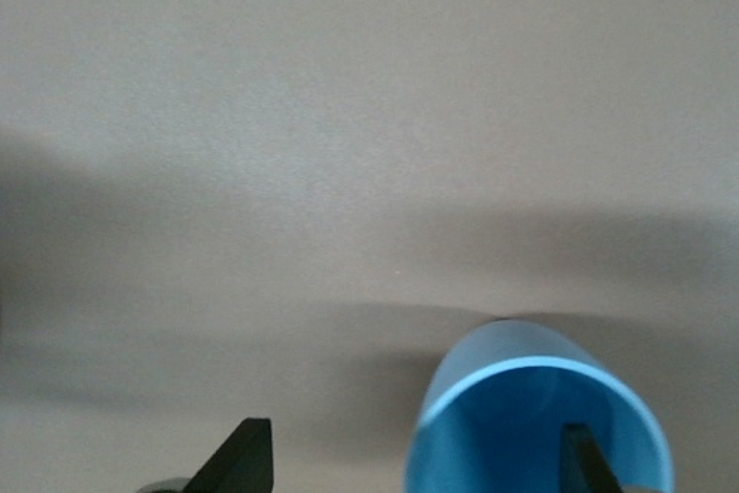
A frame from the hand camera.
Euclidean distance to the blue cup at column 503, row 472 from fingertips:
7.9 centimetres
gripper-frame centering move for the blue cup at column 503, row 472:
right 3.2 centimetres, then down 3.6 centimetres
